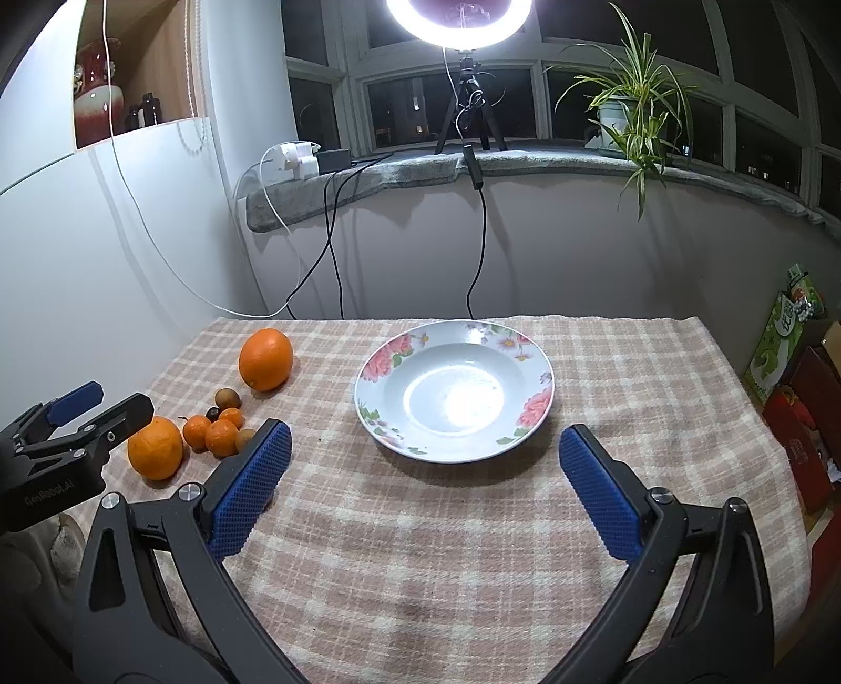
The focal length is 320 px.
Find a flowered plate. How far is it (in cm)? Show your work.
Position in the image: (379, 389)
Edge pixels: (353, 392), (554, 392)
Size in pixels = 554 - 353 = 201 px
Actual size ≈ 17.4 cm
Distance from the camera = focal length × actual size / size in pixels = 320 × 17.4 / 201 = 27.7 cm
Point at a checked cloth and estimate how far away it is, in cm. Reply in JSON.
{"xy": [473, 552], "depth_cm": 17.8}
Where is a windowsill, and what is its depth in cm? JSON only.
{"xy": [525, 157], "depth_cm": 41.3}
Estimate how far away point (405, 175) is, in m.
0.46
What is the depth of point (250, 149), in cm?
56.4
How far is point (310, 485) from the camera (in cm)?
23.8
